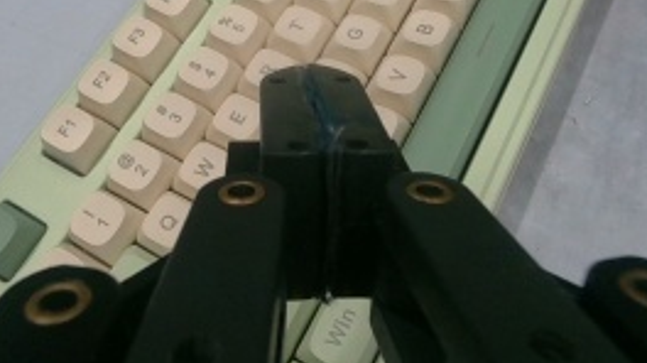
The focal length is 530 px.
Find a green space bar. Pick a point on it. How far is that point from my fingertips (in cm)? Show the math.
Where the fingertips would meet: at (301, 124), depth: about 10.8 cm
Green space bar: at (461, 99), depth: about 15.4 cm
Forward = object depth - fingertip depth = 15.4 - 10.8 = 4.6 cm
Right of the fingertips: about 4.9 cm
Down from the fingertips: about -0.9 cm
Straight-line distance = sqrt(forward^2 + right^2 + down^2) = sqrt(4.6^2 + 4.9^2 + (-0.9)^2) = 6.8 cm
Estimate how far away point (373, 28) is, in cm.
16.9
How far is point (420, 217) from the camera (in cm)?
7.4
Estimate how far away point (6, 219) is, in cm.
15.5
